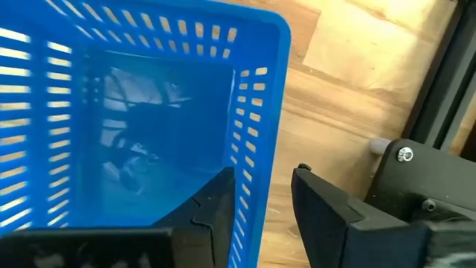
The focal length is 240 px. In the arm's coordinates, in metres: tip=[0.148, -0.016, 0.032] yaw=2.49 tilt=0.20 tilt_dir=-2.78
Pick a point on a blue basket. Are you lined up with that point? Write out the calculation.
Blue basket: pixel (143, 80)
Spot straight below the gripper: (265, 176)
Offset right in the picture ≈ -0.064 m
Offset up in the picture ≈ 0.043 m
Picture right, in the arm's axes = (cos(yaw), sin(yaw)) = (cos(2.49), sin(2.49)) = (-0.795, 0.606)
Picture up, in the arm's axes = (-sin(yaw), cos(yaw)) = (-0.606, -0.795)
Move = offset right * picture right + offset up * picture up = -0.064 * (-0.795, 0.606) + 0.043 * (-0.606, -0.795) = (0.025, -0.073) m
Goal = tip + move = (0.148, -0.016) + (0.025, -0.073) = (0.173, -0.089) m
Distance to move = sqrt(0.025^2 + (-0.073)^2) = 0.077 m
Lined up (within 0.02 m)? 0.077 >= 0.02, so no
